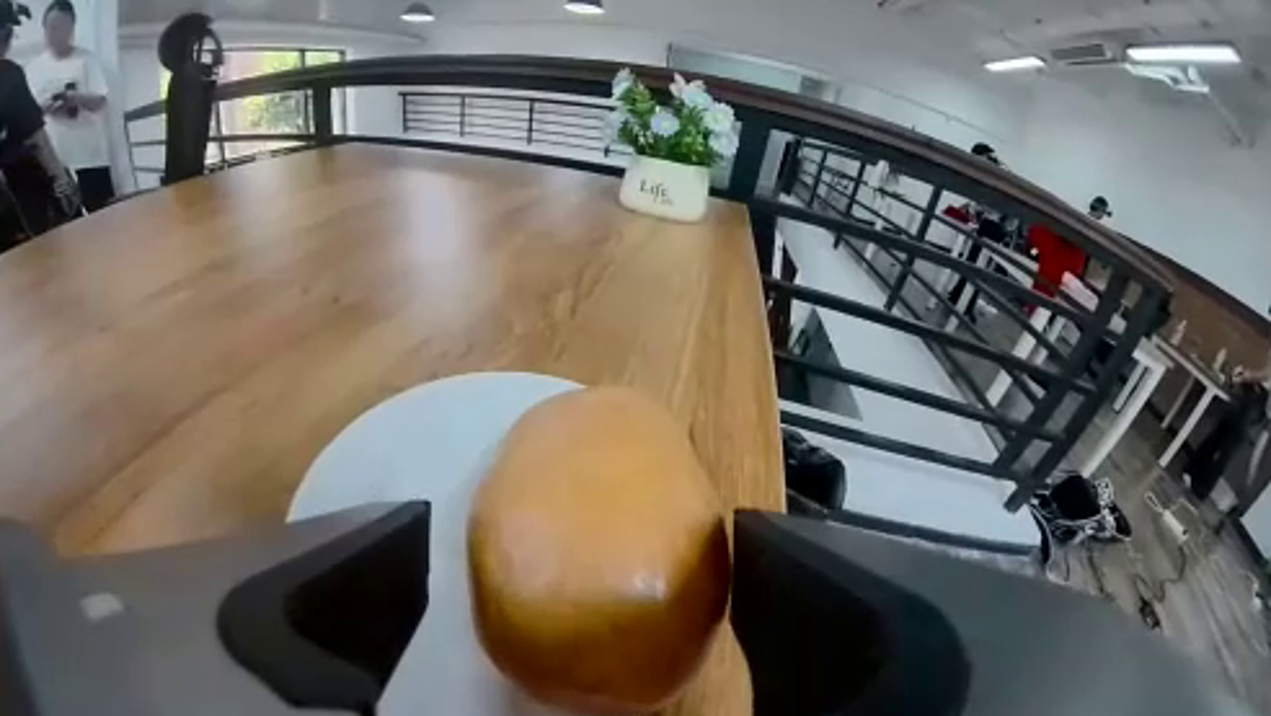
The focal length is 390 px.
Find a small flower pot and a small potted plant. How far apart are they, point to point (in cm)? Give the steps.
Small flower pot: at (667, 189), depth ~ 49.2 cm
Small potted plant: at (680, 135), depth ~ 44.2 cm
Offset in the image plane ~ 5.4 cm
Depth offset = 49.2 - 44.2 = 5.0 cm
Straight-line distance = sqrt(offset in the image plane**2 + depth offset**2) = sqrt(5.4**2 + 5.0**2) = 7.4 cm
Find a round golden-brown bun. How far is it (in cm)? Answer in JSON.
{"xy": [600, 544], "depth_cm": 7.1}
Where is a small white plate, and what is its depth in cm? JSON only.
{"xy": [427, 443], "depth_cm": 15.3}
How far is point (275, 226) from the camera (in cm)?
36.0
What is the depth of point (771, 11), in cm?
429.8
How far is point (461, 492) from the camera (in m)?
0.137
